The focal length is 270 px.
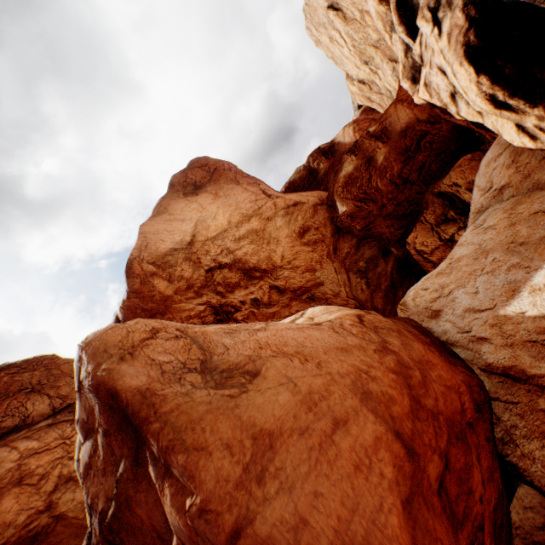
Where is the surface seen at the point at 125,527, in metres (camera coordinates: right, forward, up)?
(-2.39, 4.43, -4.14)

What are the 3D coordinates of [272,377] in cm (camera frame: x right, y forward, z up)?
(1, 470, -181)

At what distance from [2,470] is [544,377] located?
61.9 feet

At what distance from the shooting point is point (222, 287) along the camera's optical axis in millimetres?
19125

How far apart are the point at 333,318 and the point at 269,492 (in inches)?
194

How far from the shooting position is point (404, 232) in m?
18.7

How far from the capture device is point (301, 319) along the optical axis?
8.55 meters

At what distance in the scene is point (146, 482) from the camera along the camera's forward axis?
4285mm

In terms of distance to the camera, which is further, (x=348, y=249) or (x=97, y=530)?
(x=348, y=249)

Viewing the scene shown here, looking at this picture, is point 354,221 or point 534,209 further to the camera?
point 354,221

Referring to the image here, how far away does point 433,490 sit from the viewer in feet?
13.3

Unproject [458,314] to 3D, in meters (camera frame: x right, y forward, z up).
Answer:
(5.48, 8.02, -1.24)

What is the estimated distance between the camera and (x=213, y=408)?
4.01 meters

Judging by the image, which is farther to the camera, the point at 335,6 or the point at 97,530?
the point at 335,6

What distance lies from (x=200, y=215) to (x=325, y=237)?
9042 mm

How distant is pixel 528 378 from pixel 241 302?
49.5ft

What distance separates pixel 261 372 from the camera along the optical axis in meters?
4.89

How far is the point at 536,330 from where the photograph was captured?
6.48 m

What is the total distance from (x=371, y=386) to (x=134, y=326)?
16.9ft

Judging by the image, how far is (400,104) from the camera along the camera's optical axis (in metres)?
16.2

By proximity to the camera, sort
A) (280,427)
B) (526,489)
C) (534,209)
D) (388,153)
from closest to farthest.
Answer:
(280,427) < (534,209) < (526,489) < (388,153)

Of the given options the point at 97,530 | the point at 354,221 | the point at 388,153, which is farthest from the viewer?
the point at 354,221

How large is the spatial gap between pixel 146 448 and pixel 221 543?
6.17 ft
